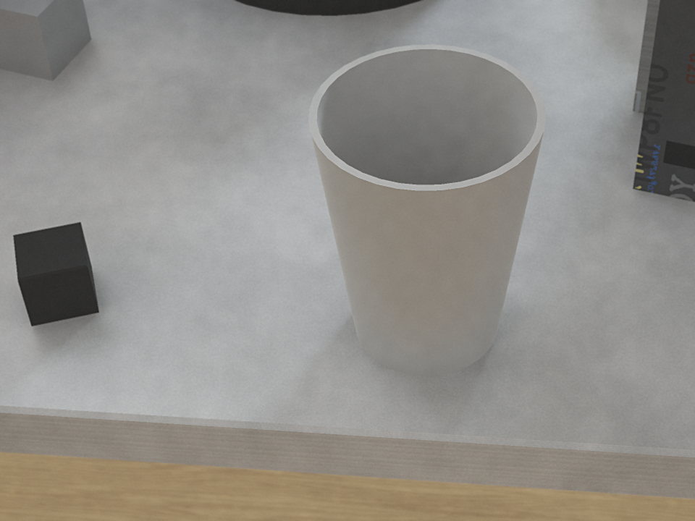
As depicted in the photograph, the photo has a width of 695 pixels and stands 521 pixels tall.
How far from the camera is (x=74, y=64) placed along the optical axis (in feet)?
2.274

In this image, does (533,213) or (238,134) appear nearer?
(533,213)

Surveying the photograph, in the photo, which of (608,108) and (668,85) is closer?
(668,85)

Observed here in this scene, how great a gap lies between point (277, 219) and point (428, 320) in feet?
0.407

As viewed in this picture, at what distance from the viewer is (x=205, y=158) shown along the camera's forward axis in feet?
2.077

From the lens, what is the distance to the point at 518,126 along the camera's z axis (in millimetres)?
495

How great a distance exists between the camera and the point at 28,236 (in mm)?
556

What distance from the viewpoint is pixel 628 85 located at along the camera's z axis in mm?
661

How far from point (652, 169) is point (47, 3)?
309 mm

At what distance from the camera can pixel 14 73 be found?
2.263 ft

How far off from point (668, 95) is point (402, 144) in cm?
12.2

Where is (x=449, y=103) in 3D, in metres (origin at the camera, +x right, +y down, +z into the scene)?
(0.040, -0.061, 0.516)

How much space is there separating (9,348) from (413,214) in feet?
0.642

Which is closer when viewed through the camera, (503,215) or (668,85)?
(503,215)

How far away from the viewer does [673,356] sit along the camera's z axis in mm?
532

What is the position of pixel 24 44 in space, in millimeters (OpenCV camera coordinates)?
(-164, -110, 673)

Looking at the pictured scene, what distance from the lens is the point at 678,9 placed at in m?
0.534
